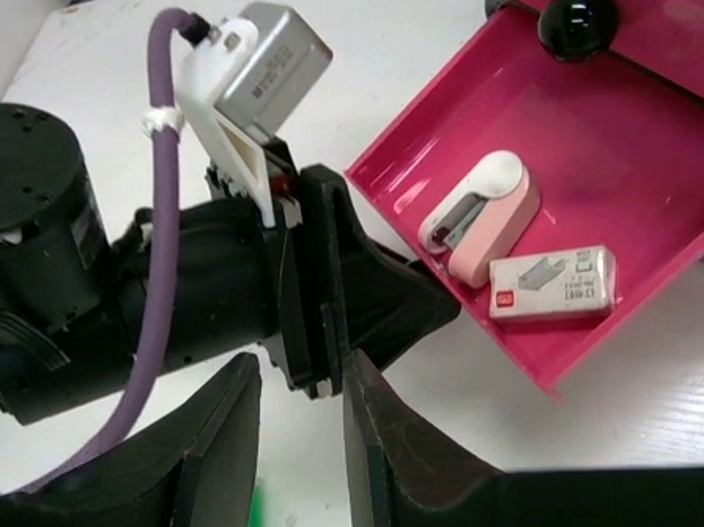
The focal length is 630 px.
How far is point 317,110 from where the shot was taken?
1.730ft

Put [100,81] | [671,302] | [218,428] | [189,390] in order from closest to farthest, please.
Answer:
1. [218,428]
2. [671,302]
3. [189,390]
4. [100,81]

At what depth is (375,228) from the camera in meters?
0.41

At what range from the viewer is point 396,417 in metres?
0.10

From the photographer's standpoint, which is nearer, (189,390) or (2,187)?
(2,187)

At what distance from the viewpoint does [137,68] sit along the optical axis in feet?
2.27

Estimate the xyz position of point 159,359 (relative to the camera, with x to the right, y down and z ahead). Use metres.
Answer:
(-0.058, 0.029, 0.185)

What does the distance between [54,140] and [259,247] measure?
8.3cm

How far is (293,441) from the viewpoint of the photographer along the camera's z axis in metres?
0.40

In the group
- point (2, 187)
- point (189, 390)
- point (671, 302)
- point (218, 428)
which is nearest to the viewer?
point (218, 428)

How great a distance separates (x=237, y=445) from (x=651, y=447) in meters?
0.27

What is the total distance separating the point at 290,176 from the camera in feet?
0.78

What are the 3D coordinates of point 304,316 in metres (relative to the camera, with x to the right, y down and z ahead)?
(-0.019, 0.022, 0.252)

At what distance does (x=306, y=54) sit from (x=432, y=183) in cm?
16.2

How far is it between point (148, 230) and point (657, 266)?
21.8cm

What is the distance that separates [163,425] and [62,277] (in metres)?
0.11

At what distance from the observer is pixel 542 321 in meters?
0.29

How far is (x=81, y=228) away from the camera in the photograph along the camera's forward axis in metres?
0.18

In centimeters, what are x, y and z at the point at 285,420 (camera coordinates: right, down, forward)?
(-4.4, 10.5, 41.0)

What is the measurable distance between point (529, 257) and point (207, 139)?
6.46 inches

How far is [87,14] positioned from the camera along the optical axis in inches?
31.92

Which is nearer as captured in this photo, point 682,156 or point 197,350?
point 197,350

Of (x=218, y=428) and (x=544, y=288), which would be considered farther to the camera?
(x=544, y=288)
